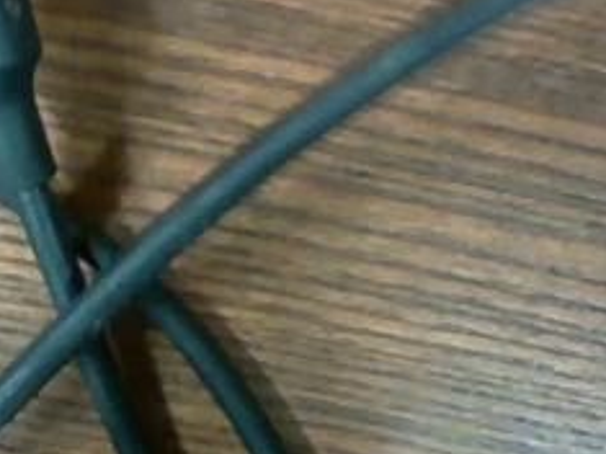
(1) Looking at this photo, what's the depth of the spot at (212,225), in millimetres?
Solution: 93
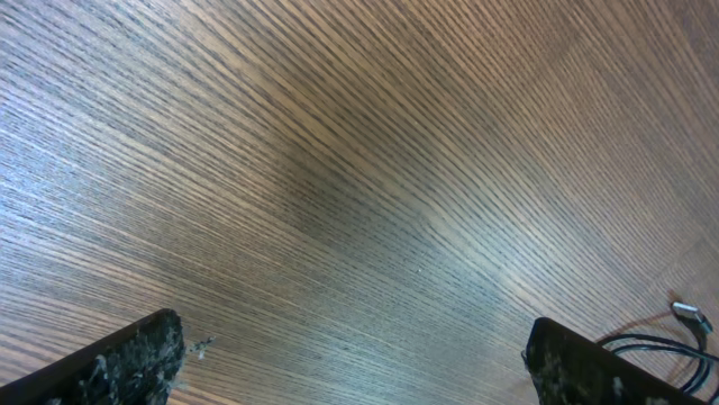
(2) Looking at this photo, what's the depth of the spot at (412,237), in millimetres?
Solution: 161
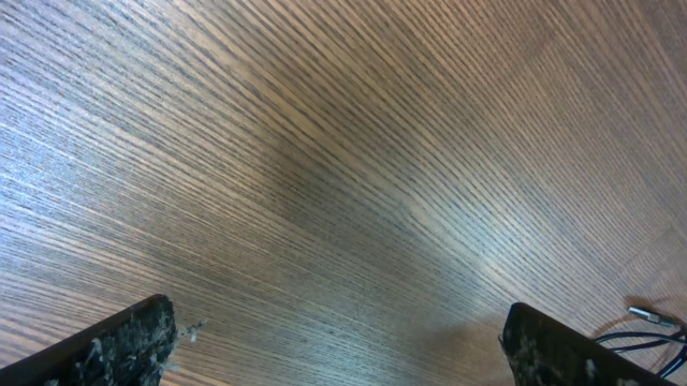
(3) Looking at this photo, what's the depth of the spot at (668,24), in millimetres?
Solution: 154
